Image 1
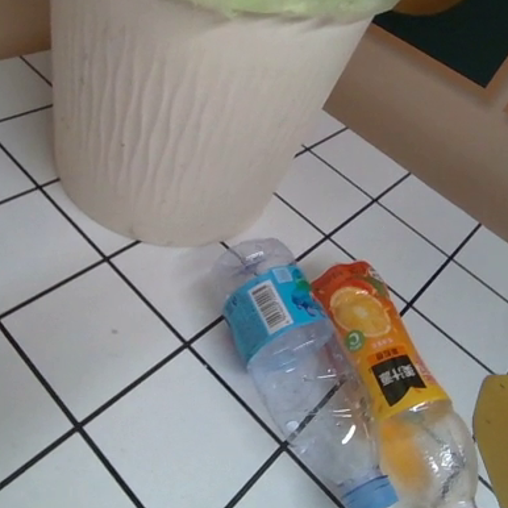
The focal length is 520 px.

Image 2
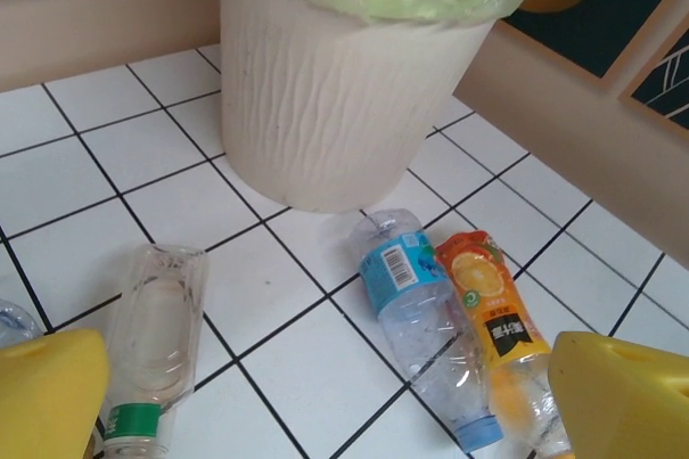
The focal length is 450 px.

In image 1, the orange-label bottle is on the right.
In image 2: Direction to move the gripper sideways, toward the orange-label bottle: right.
